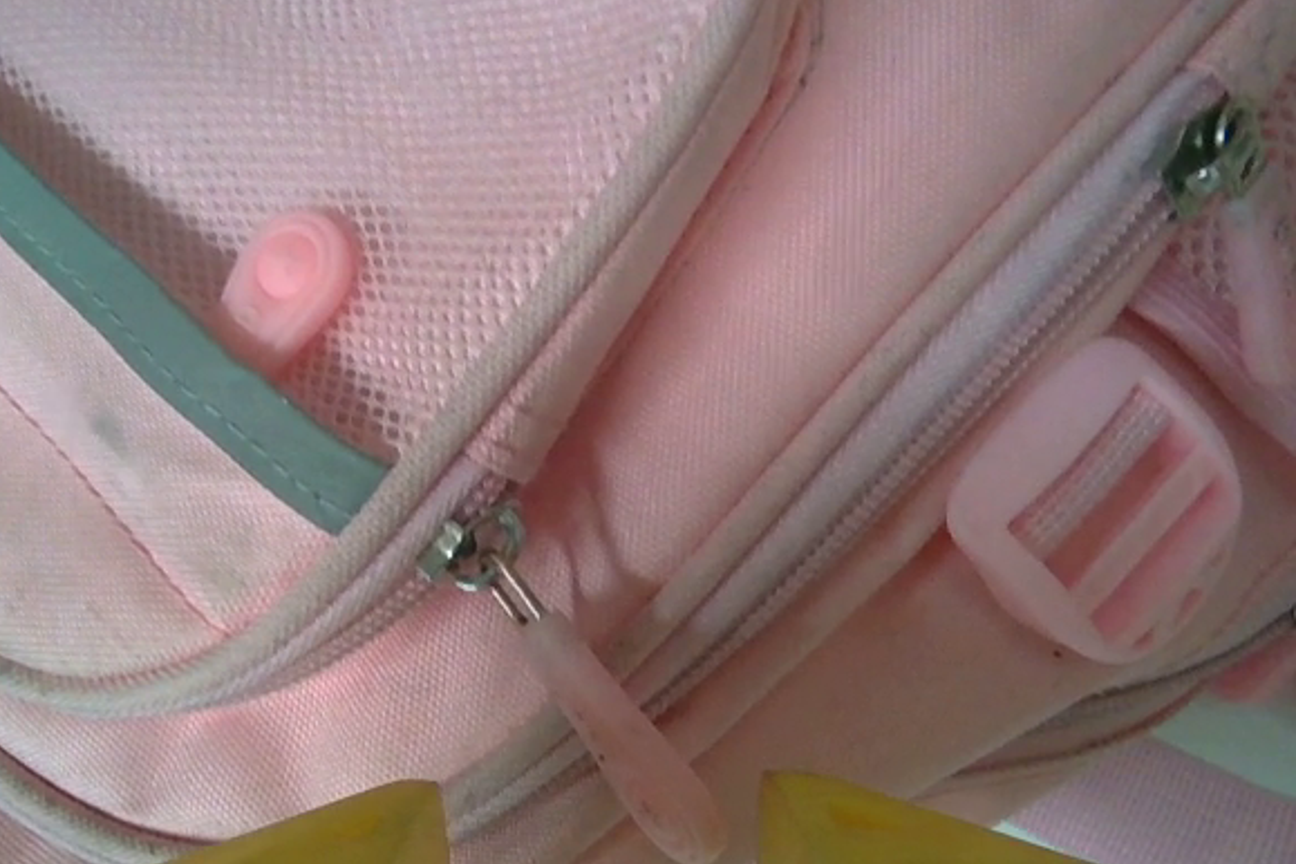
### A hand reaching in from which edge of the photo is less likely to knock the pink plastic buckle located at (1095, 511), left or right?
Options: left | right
left

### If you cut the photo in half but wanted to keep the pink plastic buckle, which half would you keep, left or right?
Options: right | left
right

